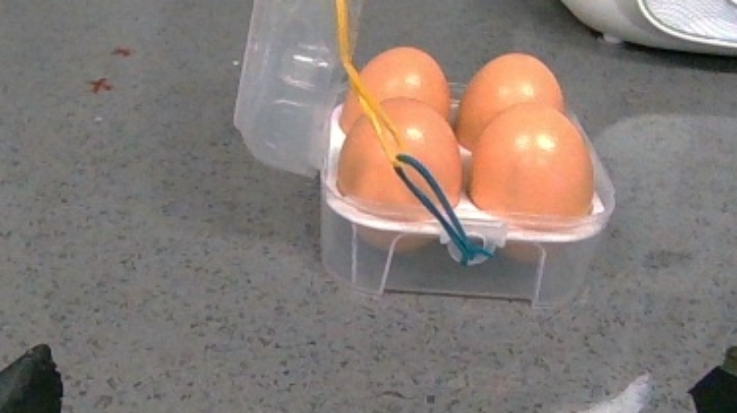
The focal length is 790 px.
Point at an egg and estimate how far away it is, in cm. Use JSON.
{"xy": [513, 79], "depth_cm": 29.3}
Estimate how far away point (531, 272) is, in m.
0.262
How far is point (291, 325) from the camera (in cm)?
25.7
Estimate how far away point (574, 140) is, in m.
0.257
